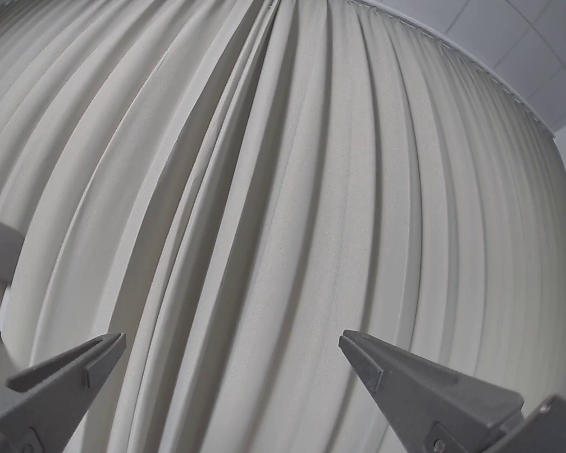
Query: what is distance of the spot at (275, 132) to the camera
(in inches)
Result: 30.7
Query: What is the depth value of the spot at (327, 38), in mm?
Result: 1002
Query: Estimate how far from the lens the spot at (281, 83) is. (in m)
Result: 0.834
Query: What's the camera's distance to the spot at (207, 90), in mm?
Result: 712
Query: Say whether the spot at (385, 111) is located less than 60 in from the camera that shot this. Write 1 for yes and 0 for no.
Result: 1
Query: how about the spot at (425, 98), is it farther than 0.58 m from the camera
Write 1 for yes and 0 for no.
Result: 1
